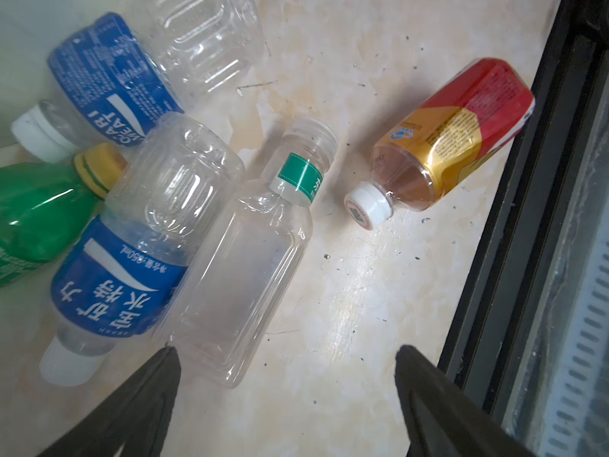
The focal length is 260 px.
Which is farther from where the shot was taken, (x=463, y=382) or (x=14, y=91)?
(x=463, y=382)

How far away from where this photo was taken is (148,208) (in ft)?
0.44

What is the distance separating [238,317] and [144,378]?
6.6 centimetres

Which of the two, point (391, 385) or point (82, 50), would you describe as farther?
point (391, 385)

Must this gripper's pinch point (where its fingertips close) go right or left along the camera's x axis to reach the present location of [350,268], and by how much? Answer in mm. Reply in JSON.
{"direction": "right", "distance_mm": 45}

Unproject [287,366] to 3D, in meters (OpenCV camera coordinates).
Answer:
(-0.014, 0.101, 0.203)

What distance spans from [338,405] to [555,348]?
0.19 metres

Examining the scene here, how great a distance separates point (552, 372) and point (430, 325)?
10.9 cm

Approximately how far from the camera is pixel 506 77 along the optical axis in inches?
6.76

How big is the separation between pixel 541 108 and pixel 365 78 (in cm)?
16.6

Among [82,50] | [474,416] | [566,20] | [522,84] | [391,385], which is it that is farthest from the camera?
[566,20]

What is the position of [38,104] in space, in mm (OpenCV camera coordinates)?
(-158, -68, 137)

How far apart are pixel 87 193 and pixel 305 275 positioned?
0.16 metres

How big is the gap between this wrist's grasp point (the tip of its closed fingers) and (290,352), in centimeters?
11.7

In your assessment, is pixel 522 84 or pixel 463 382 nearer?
pixel 522 84

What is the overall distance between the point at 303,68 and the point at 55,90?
0.552 ft

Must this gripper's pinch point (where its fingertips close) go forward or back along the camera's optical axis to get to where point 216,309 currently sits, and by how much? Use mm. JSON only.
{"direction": "forward", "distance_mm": 42}

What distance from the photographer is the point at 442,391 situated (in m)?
0.07

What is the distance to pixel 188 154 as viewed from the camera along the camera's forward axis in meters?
0.14

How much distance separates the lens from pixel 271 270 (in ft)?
0.48

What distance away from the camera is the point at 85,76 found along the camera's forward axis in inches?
4.96

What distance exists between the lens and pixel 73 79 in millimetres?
125

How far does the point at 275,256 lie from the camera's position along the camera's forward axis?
0.15m

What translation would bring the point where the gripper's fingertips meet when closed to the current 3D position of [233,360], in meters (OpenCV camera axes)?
(-0.030, 0.018, 0.040)

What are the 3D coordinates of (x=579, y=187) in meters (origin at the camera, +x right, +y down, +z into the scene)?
(0.240, -0.034, 0.243)

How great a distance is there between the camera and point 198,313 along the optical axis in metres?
0.14

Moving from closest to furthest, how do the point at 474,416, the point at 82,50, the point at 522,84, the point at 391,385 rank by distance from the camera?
1. the point at 474,416
2. the point at 82,50
3. the point at 522,84
4. the point at 391,385
